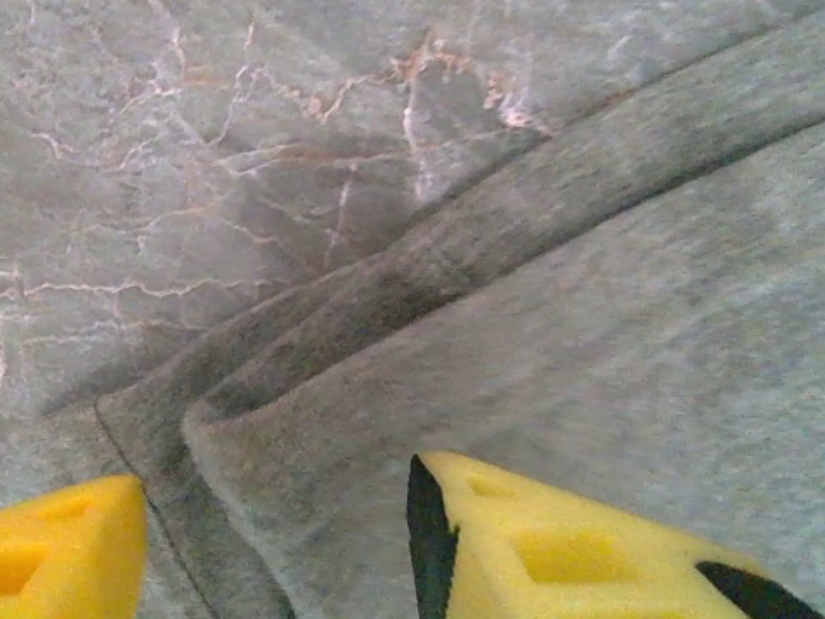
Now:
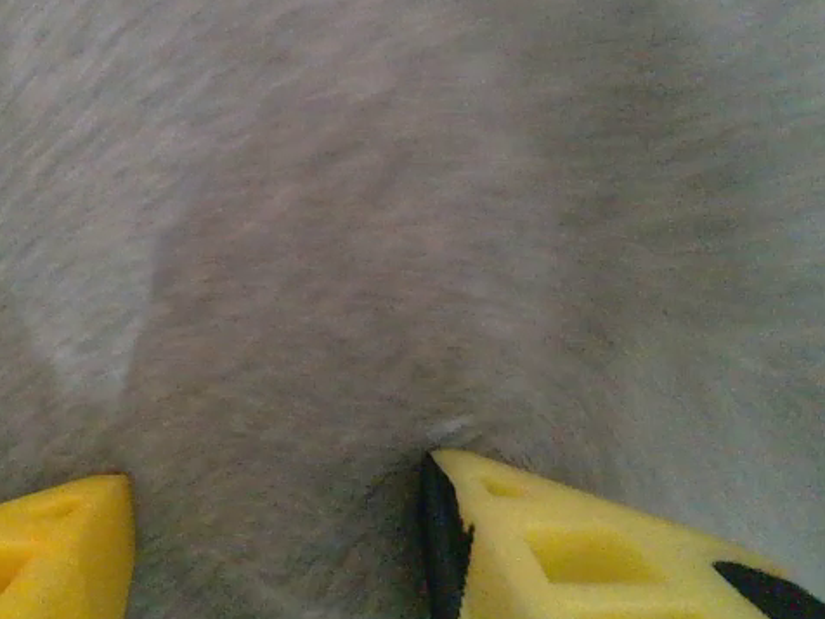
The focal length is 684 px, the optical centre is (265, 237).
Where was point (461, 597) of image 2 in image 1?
on the gripper
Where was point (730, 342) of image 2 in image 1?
out of view
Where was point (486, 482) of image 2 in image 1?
on the gripper
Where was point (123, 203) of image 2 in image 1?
out of view
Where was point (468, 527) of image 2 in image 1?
on the gripper
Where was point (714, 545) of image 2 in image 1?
on the gripper
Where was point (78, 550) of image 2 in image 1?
on the gripper
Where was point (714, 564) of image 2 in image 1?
on the gripper
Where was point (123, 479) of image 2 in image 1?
on the gripper
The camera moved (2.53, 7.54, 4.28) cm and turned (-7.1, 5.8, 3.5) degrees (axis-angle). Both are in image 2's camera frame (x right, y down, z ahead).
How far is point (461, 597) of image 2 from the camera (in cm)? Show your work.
Same point in image 1: it moves with the camera, so can't triangulate
Depth by eye ≈ 7.4 cm
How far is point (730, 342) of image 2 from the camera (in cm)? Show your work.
Same point in image 1: out of view, so can't triangulate
Depth by eye ≈ 10.2 cm
